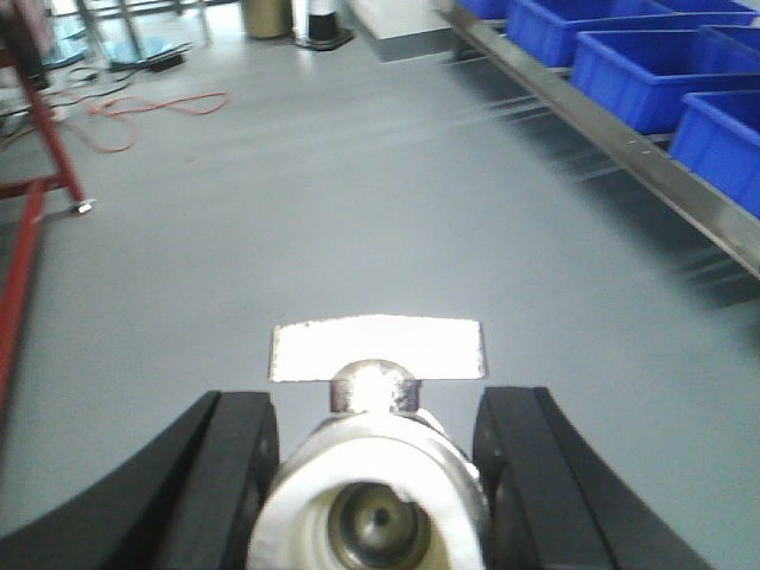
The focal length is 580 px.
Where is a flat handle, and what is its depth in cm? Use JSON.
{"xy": [378, 347], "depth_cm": 14.0}
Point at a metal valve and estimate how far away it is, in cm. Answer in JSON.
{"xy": [371, 492], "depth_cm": 10.9}
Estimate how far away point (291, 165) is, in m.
2.375
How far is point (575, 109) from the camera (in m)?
1.751
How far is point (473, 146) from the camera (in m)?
2.402
